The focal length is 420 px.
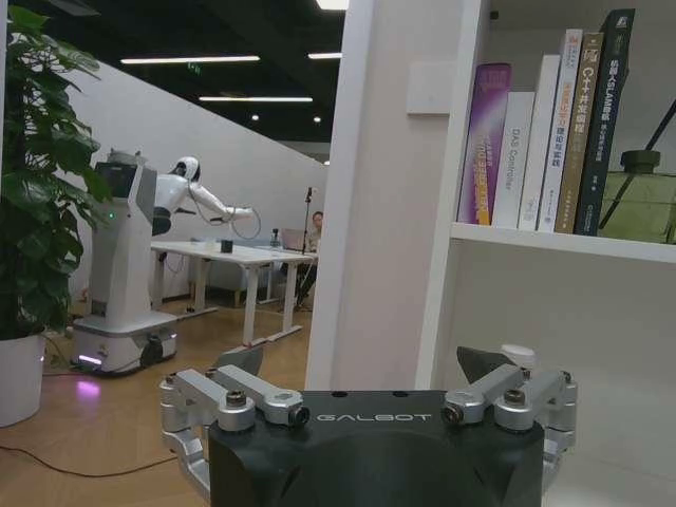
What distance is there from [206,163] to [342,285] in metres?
4.381

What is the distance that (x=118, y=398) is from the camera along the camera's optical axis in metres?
2.246

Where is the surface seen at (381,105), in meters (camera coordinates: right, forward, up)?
(0.079, 0.762, 0.283)

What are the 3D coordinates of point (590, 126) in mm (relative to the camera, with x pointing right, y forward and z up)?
(296, 482, 155)

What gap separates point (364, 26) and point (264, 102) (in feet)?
21.485

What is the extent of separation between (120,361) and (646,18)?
8.975 feet

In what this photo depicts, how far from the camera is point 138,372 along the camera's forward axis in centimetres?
260.8

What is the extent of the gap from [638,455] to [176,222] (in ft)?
14.041

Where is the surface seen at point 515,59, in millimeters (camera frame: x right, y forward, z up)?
(289, 672, 325)

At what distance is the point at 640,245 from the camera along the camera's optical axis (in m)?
0.424

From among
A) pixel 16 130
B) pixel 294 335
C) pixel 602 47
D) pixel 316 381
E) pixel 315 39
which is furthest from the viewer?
pixel 315 39

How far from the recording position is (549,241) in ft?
1.491

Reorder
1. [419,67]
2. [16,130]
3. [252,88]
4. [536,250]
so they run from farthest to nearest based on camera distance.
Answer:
[252,88] > [16,130] > [419,67] > [536,250]

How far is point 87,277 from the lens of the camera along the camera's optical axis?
3.464 metres

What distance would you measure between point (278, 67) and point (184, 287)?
13.085 feet

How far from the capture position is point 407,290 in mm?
763

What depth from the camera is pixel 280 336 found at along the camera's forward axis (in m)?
3.746

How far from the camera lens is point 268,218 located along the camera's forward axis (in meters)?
5.879

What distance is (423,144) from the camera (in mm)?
739

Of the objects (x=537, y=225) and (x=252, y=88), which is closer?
(x=537, y=225)

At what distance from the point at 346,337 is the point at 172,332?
7.922 ft

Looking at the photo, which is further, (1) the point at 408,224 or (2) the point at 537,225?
(1) the point at 408,224
